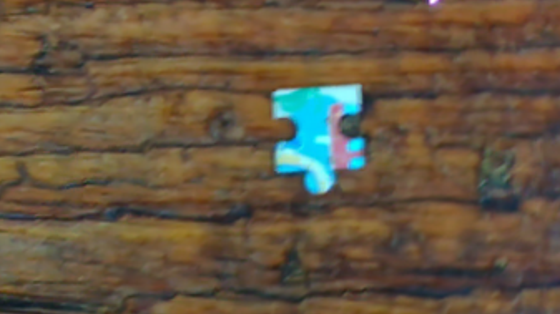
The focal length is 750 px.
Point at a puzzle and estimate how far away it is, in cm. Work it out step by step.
Pixel: (323, 150)
Opposite edges: (316, 87), (322, 191)
Size in pixels = sqrt((322 - 316)^2 + (191 - 87)^2) = 104 px
Real size: about 5.1 cm
Depth = focal length * real size / size in pixels = 750 * 5.1 / 104 = 36.8 cm
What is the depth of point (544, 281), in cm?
36.6
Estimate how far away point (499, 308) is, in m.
0.367
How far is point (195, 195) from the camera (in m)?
0.372
